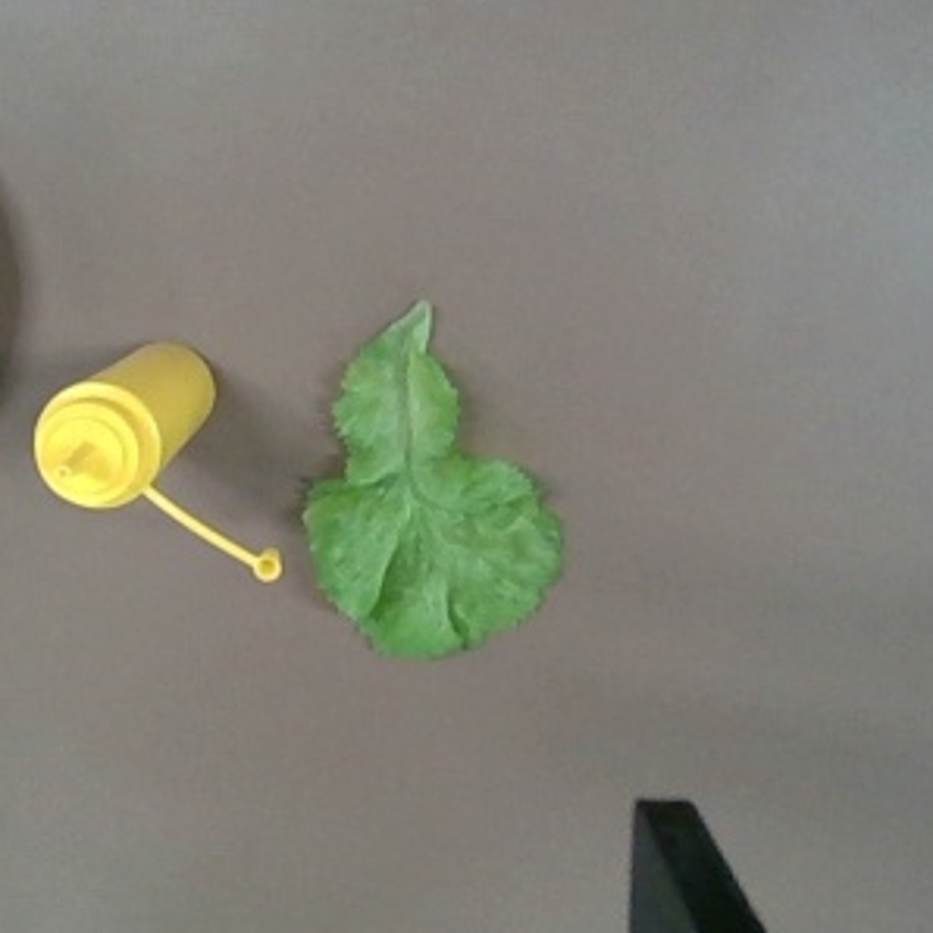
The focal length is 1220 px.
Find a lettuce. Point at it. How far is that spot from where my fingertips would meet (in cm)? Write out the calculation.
Where the fingertips would meet: pixel (288, 828), depth ≈ 16.4 cm
Lettuce: pixel (430, 508), depth ≈ 57.4 cm
Ahead = object depth - fingertip depth = 57.4 - 16.4 = 41.0 cm
Right of the fingertips ≈ 4.0 cm
Down from the fingertips ≈ -0.2 cm
Straight-line distance = sqrt(ahead^2 + right^2 + down^2) = sqrt(41.0^2 + 4.0^2 + (-0.2)^2) = 41.2 cm
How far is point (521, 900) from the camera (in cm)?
62.4
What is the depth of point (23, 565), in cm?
60.3
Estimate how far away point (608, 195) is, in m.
0.563
